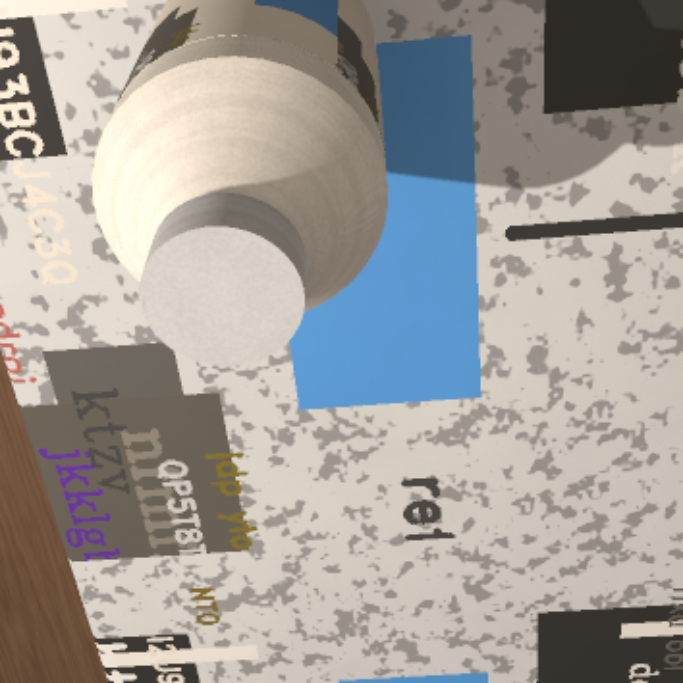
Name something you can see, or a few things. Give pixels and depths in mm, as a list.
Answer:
- bottle [245,153]: 197 mm

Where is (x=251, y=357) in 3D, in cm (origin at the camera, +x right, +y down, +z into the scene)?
(-1.7, 0.3, 19.7)

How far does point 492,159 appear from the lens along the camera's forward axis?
1.034 ft

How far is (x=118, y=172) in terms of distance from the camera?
210 mm

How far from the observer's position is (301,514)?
1.307 ft

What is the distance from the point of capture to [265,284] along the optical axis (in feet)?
0.616

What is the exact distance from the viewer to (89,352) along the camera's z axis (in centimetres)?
35.6

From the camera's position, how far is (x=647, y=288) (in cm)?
34.1

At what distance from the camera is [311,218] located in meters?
0.202

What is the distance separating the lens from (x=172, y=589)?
42.2 cm
